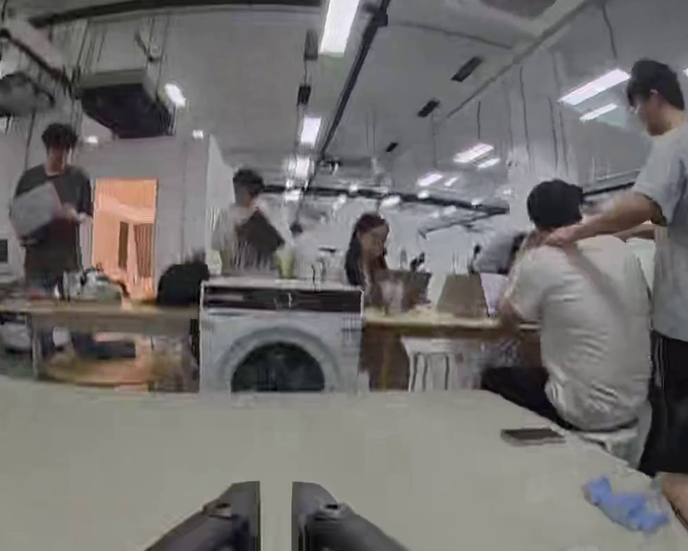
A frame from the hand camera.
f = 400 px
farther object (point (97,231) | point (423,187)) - Point (423,187).
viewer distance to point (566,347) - 3.8 ft.
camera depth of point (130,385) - 4.6 ft.
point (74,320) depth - 4.5 ft.
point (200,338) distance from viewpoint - 4.3 ft.
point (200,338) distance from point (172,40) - 22.2 ft.
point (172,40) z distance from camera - 19.1 ft.
